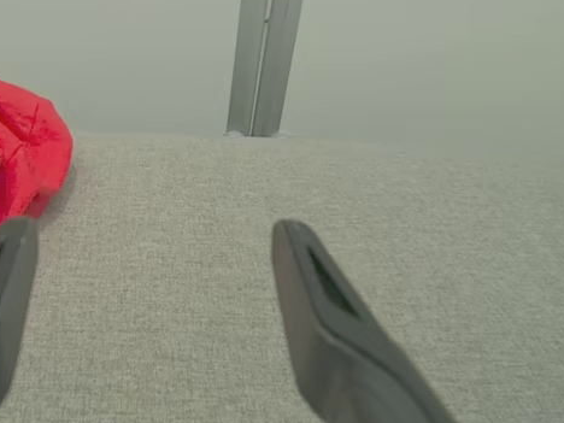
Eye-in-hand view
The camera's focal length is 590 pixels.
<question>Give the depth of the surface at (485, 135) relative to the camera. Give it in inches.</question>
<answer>about 34.6 inches</answer>
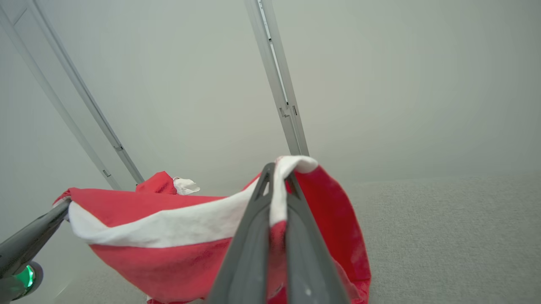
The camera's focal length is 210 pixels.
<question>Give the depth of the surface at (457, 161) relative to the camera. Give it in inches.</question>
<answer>about 24.5 inches</answer>
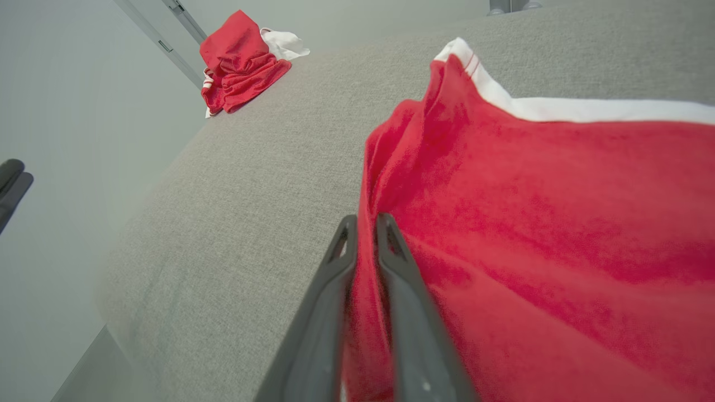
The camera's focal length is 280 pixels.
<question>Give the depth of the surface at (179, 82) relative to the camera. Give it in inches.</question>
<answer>about 31.5 inches</answer>
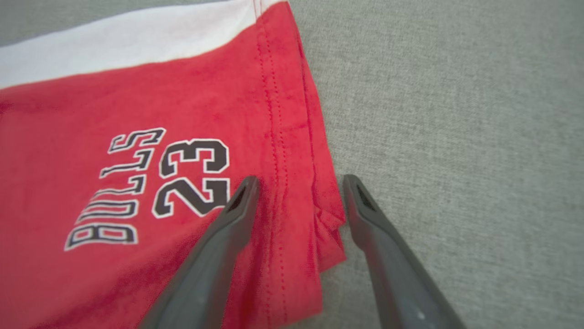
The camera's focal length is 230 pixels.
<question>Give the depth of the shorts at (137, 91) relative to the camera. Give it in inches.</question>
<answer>about 4.7 inches</answer>
